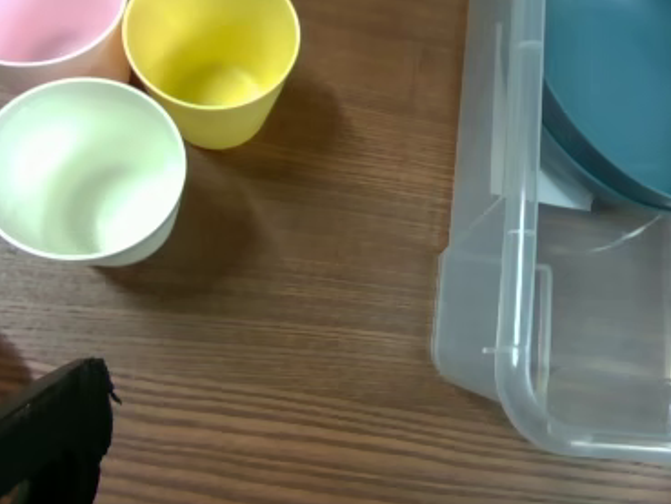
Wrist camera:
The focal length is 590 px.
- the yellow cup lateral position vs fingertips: 9.8 centimetres left.
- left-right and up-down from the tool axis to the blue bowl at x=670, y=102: 18.8 centimetres right, 5.9 centimetres down.
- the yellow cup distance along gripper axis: 24.5 centimetres.
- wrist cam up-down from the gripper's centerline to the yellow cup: 1.0 centimetres up.
